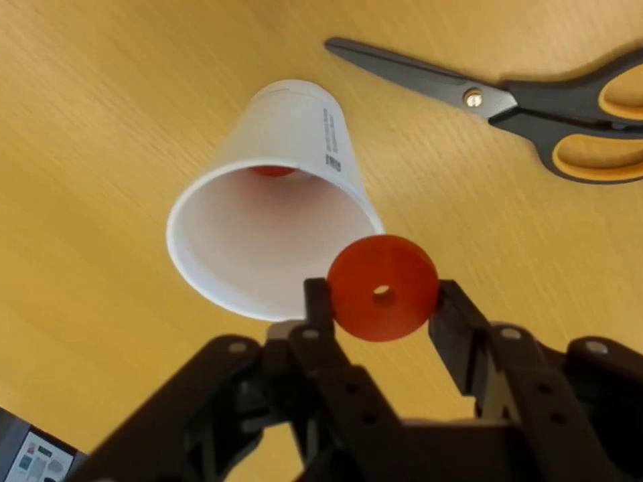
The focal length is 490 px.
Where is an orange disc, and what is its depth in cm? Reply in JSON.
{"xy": [382, 265], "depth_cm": 15.3}
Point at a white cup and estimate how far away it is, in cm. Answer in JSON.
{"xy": [291, 131], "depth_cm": 19.8}
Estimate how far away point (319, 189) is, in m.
0.288
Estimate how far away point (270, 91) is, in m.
0.259
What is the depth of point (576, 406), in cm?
9.2
